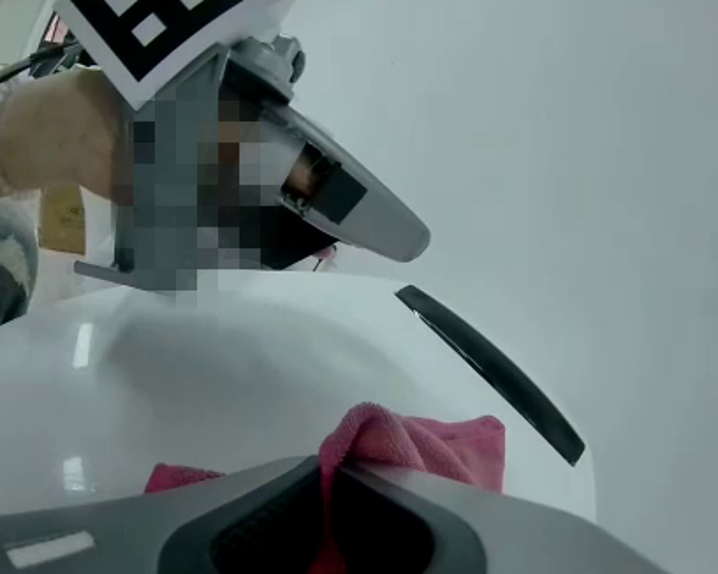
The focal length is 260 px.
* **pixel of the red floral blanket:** Red floral blanket not visible
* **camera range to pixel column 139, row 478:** 7.3 centimeters
